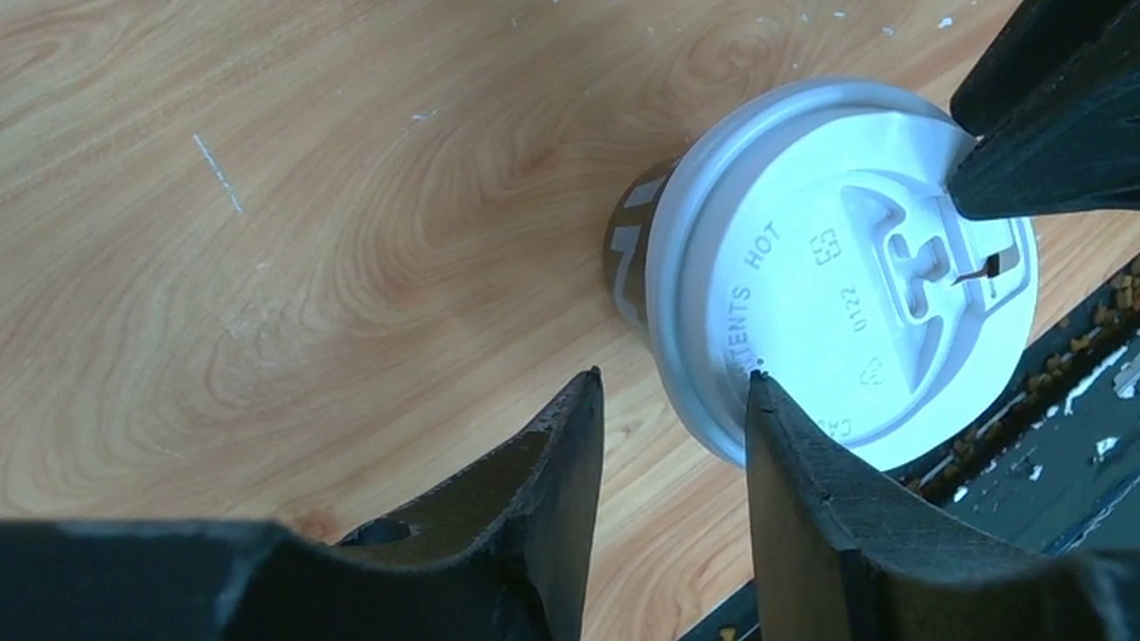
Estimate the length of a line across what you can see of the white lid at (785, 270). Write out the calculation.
Real size ≈ 8.5 cm
Endpoints: (647, 266), (1036, 280)
Size in the image = √((1036 − 647)² + (280 − 266)²) = 389 px
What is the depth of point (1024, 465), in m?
0.329
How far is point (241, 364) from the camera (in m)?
0.206
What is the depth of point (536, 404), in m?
0.240
